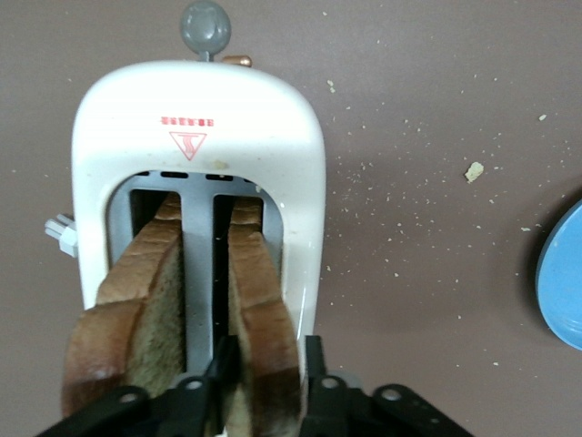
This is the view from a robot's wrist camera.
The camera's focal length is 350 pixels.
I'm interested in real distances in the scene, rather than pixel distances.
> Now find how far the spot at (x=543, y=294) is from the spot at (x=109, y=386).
about 39.8 cm
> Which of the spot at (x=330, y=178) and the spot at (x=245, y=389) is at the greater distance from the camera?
the spot at (x=330, y=178)
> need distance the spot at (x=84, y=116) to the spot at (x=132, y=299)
about 9.0 cm
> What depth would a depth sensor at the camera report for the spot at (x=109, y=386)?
about 11.7 cm
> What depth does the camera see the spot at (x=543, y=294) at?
about 35.7 cm
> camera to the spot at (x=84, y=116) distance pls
about 16.1 cm
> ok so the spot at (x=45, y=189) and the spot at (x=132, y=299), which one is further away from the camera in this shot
the spot at (x=45, y=189)
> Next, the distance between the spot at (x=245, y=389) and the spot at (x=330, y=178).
about 23.1 cm
